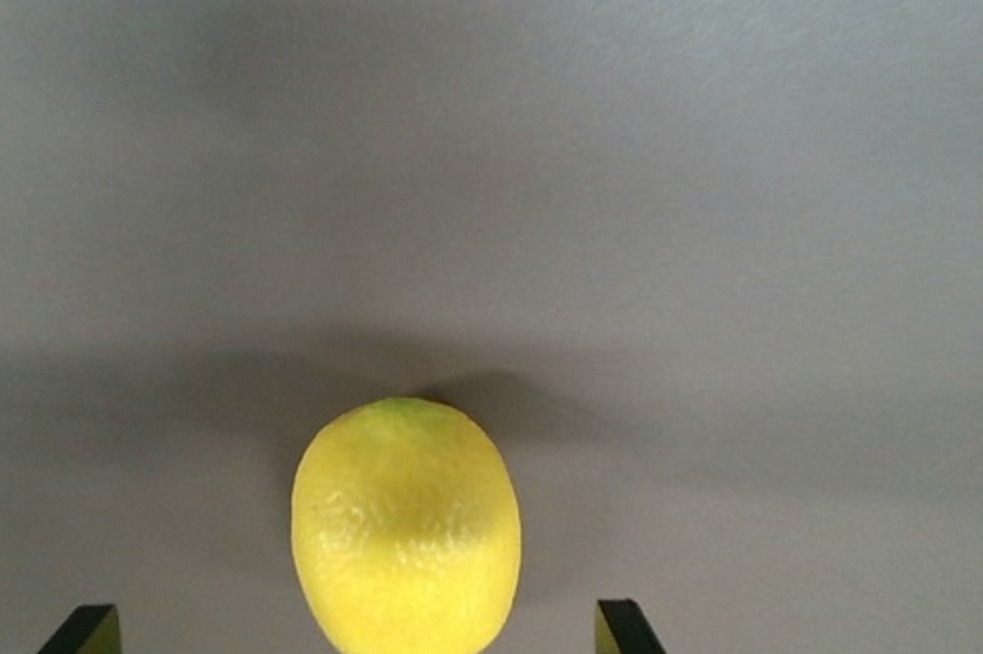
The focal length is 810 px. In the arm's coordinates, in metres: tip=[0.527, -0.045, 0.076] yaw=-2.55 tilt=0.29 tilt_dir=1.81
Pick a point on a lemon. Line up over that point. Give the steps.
Lemon: at (405, 511)
Going straight down, the gripper lands at: (379, 519)
Error right in the picture ≈ 0.006 m
Error up in the picture ≈ 0.002 m
Picture right, in the arm's axes = (cos(yaw), sin(yaw)) = (cos(-2.55), sin(-2.55)) = (-0.830, -0.558)
Picture up, in the arm's axes = (-sin(yaw), cos(yaw)) = (0.558, -0.830)
Move = error right · picture right + error up · picture up = 0.006 · (-0.830, -0.558) + 0.002 · (0.558, -0.830) = (-0.004, -0.005) m
Goal = tip + move = (0.527, -0.045) + (-0.004, -0.005) = (0.523, -0.050) m
Distance to move = √((-0.004)² + (-0.005)²) = 0.006 m
Lined up before the move (within 0.02 m)? 0.006 < 0.02, so yes
